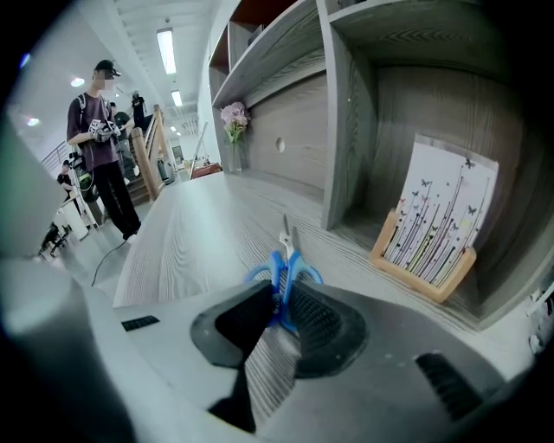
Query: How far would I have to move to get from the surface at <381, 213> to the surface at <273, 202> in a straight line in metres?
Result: It comes to 0.218 metres.
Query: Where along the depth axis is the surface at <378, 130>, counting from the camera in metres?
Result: Roughly 0.167 metres from the viewpoint.
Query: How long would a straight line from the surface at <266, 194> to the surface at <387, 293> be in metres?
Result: Around 0.298 metres.
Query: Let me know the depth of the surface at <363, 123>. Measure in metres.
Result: 0.139 metres, roughly.
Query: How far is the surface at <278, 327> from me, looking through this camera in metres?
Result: About 0.093 metres.
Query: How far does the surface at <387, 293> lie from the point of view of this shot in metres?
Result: It's about 0.096 metres away.
